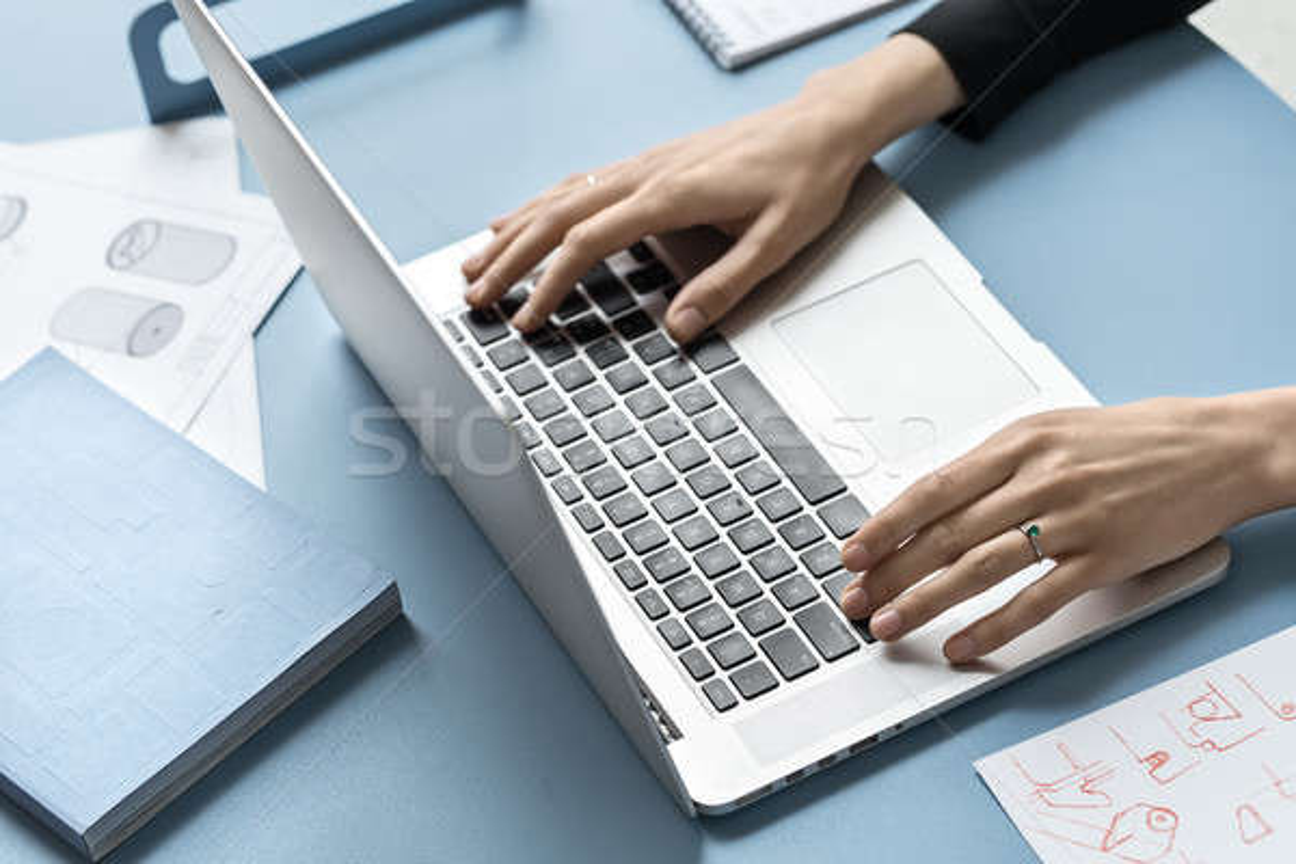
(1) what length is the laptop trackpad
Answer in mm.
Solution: approximately 122 mm
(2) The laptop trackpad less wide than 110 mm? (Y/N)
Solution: Y
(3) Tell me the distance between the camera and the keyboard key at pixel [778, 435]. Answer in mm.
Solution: approximately 1076 mm
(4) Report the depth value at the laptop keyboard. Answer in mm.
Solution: approximately 1063 mm
